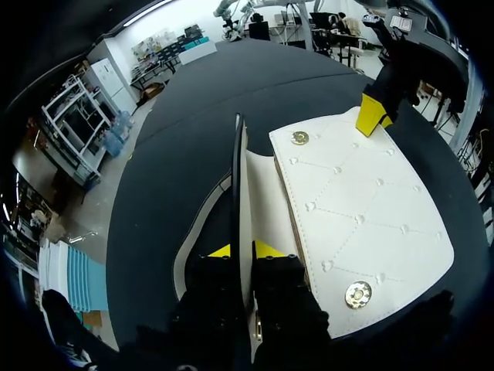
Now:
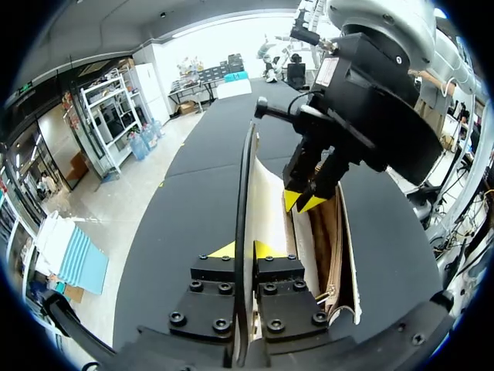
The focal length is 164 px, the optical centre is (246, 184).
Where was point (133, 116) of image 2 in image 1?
[99, 115]
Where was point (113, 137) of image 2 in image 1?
[85, 142]
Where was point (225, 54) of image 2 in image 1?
[181, 29]
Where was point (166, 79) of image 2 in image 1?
[125, 69]
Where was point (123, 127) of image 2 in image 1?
[92, 128]
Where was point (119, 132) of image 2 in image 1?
[89, 135]
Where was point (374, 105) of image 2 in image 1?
moved
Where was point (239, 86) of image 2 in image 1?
[202, 49]
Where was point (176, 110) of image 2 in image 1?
[141, 97]
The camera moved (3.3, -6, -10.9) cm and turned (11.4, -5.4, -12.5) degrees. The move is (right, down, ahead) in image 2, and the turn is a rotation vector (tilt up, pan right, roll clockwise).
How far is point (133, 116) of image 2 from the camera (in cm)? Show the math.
Same point in image 1: (99, 115)
Lens distortion: too large to triangulate
Estimated depth ≈ 318.0 cm
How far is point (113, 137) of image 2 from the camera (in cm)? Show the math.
Same point in image 1: (85, 142)
Lens distortion: too large to triangulate
Estimated depth ≈ 257.0 cm
